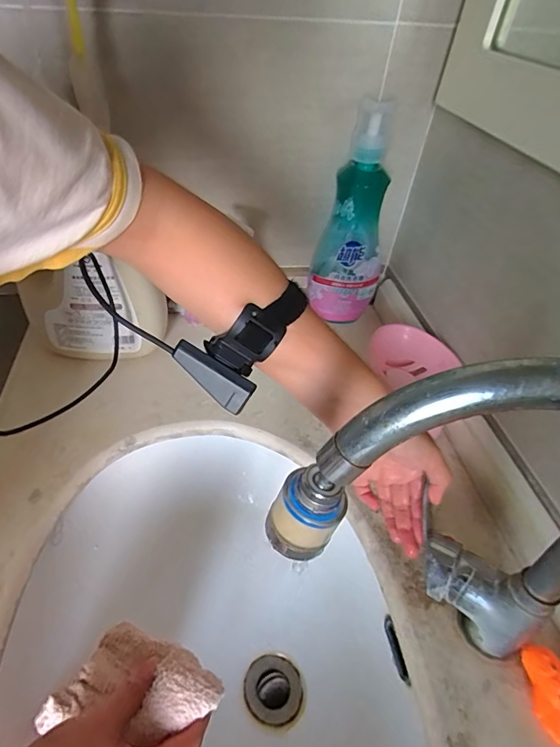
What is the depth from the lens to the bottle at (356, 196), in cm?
60.3
